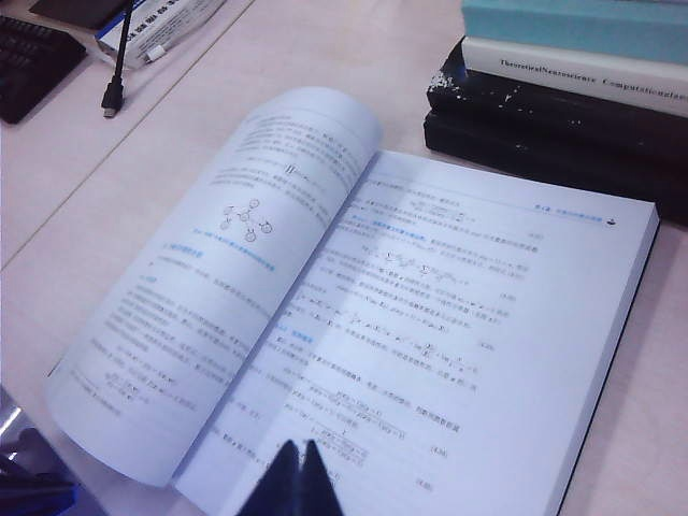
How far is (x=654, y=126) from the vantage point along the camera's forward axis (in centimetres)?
26.8

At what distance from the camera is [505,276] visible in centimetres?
28.4

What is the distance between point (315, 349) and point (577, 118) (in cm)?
20.7

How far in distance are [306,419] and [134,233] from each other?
25.5 cm

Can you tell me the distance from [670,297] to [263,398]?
0.233 metres

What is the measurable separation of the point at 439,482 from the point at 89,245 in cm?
36.8

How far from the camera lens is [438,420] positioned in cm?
25.5

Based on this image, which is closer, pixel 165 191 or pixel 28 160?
pixel 165 191

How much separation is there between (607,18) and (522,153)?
3.36 inches

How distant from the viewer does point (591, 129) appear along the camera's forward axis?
28.4cm

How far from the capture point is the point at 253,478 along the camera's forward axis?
0.269 meters

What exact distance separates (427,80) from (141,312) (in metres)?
0.290

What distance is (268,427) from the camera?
28.1cm

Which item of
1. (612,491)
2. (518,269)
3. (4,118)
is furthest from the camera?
(4,118)

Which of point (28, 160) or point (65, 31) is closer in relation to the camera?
point (28, 160)

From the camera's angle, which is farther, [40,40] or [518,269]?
[40,40]

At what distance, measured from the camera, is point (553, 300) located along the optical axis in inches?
10.54

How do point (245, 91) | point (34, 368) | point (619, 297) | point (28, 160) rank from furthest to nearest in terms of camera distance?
point (28, 160)
point (245, 91)
point (34, 368)
point (619, 297)

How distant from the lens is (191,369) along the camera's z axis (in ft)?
0.901

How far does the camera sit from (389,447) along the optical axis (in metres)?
0.255

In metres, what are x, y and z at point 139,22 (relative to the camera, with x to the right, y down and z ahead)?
(-0.258, -0.287, 0.600)

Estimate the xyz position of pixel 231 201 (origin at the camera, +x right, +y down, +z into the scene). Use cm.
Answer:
(-7.5, -3.5, 31.1)

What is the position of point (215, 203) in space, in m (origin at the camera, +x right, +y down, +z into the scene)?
(-0.088, -0.034, 0.319)
